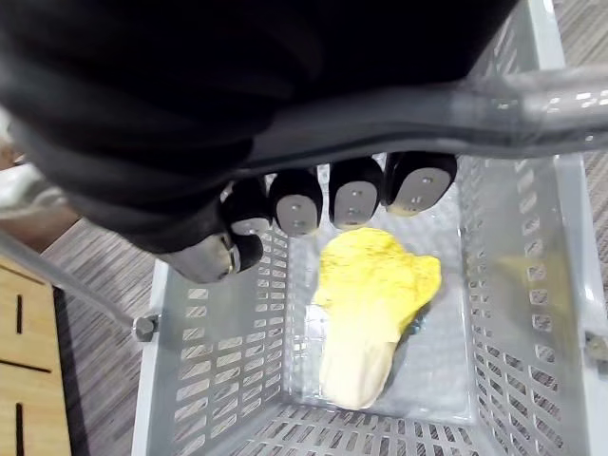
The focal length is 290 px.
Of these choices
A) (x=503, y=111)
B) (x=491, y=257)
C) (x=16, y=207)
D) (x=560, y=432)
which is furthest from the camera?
(x=491, y=257)

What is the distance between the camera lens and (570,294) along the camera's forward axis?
0.403 ft

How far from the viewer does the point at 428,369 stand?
0.959ft

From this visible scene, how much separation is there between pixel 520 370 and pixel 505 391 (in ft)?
0.13

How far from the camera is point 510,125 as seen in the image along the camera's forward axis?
62 millimetres

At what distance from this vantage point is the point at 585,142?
62mm

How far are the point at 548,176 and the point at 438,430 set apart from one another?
9.43 inches

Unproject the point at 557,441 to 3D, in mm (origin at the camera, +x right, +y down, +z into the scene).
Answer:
(128, 99, 136)

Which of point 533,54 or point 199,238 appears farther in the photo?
point 533,54

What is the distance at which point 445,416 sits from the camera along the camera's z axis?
27.8 cm

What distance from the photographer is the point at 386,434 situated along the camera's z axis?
256mm

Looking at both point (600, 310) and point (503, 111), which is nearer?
point (503, 111)

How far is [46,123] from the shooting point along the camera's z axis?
46 millimetres

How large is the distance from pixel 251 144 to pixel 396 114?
0.03m

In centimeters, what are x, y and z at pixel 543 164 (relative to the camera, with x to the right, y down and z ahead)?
(12.1, -3.6, 13.9)

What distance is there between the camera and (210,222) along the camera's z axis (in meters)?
0.08

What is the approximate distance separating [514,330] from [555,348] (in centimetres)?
4.8

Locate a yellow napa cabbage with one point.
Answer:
[370,313]
